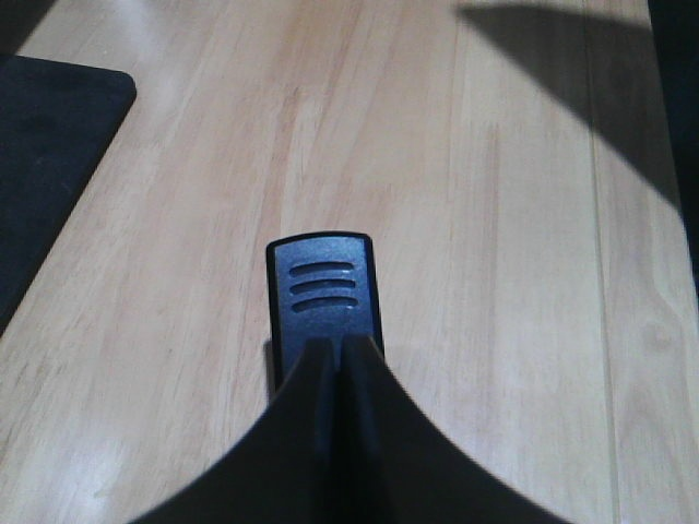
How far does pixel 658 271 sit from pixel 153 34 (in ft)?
1.018

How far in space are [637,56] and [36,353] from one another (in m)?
0.347

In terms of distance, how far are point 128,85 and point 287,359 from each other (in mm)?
224

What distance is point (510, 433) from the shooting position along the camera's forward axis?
0.665ft

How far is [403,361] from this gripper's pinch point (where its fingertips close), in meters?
0.103

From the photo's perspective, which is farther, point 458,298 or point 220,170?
point 220,170

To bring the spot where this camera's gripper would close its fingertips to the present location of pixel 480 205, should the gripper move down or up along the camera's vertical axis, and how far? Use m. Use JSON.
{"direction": "up", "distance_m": 0.046}

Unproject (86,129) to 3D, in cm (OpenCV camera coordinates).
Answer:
(-13.2, -5.8, 28.7)

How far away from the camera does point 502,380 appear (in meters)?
0.214

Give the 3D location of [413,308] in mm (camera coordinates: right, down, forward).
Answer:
(32, 29, 231)

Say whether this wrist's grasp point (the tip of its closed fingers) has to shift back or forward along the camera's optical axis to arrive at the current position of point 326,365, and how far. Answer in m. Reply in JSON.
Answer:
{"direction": "back", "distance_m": 0.020}

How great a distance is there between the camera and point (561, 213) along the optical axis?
10.13 inches

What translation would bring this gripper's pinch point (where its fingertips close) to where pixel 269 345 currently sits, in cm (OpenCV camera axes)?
(-2.9, 1.3, 10.3)

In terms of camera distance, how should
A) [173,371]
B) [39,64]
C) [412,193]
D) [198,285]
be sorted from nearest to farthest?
1. [173,371]
2. [198,285]
3. [412,193]
4. [39,64]

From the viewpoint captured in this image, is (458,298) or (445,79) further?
(445,79)

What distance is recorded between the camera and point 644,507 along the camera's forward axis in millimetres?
188

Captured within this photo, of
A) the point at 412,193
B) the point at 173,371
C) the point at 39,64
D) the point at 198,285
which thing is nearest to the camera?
the point at 173,371

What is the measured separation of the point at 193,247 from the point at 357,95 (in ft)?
0.411

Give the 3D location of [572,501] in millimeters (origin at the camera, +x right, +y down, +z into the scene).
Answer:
(81, 91, 190)

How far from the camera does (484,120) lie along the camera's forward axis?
11.42 inches

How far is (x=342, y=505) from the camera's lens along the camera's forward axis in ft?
0.361

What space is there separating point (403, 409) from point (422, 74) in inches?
10.17

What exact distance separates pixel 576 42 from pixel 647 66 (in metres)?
0.041

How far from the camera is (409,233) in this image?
0.252 metres

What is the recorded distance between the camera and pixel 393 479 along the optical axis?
0.219 feet

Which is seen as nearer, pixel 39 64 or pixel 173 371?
pixel 173 371

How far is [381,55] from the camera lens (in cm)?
32.2
